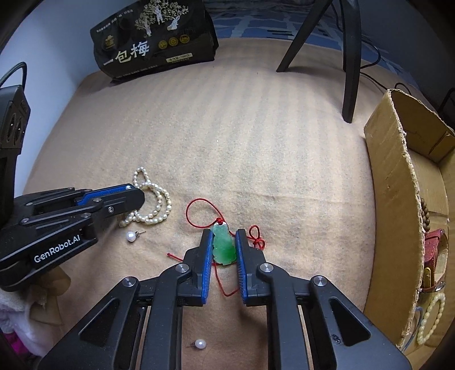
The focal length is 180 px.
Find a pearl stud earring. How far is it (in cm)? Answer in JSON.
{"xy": [131, 235], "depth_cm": 13.4}
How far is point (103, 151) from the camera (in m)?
0.190
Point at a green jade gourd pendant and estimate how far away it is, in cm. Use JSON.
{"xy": [225, 255], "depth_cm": 11.8}
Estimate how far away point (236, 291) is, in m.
0.107
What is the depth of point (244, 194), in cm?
13.5
